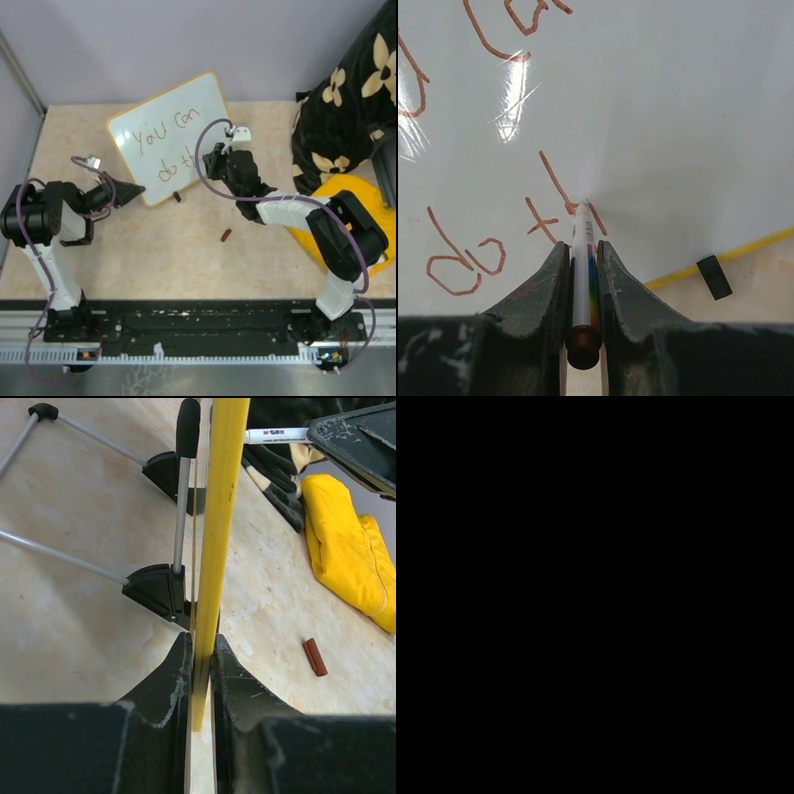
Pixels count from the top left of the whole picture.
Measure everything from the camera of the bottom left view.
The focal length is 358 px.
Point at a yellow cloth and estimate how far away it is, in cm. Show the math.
Location: (355, 558)
Opposite edges: (309, 474), (386, 631)
Size in pixels = √((386 - 309)² + (631 - 474)²) = 175 px
True size ≈ 30.2 cm
Distance from the camera = focal length · true size / size in pixels = 358 · 30.2 / 175 = 61.8 cm
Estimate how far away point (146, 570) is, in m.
0.231
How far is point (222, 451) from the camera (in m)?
0.071
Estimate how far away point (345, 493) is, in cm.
66.7
